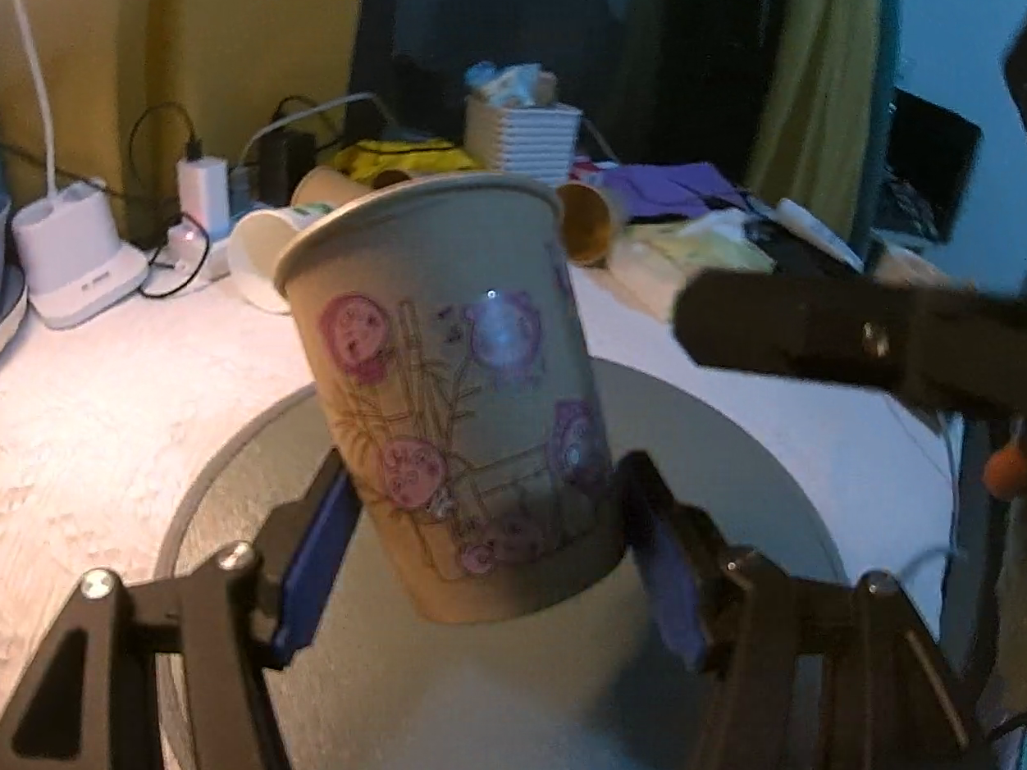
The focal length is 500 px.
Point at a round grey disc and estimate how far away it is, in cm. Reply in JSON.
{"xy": [540, 738], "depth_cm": 12.8}
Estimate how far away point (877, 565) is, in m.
0.189
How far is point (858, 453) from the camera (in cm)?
26.2
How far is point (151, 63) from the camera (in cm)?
30.2
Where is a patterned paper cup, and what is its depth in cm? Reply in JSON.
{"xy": [431, 302], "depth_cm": 8.8}
